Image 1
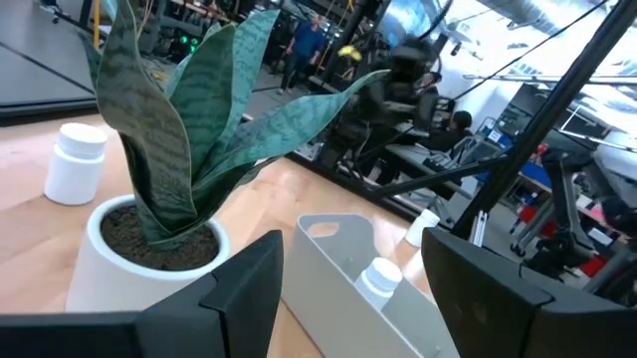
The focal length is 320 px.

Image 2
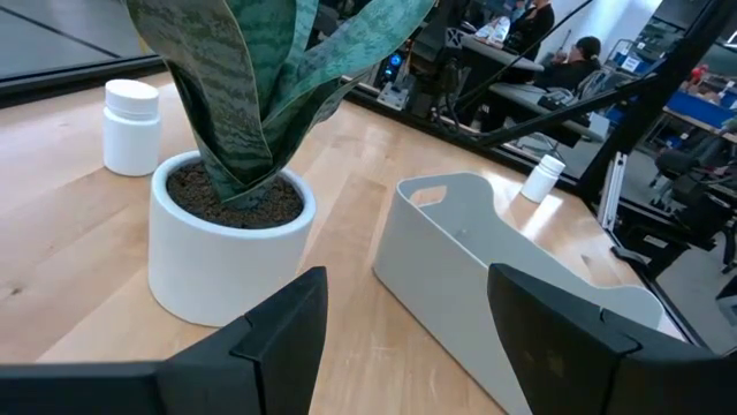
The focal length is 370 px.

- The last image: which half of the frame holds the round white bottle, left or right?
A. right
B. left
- B.
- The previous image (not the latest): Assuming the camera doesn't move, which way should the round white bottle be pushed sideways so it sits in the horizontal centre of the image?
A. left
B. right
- B.
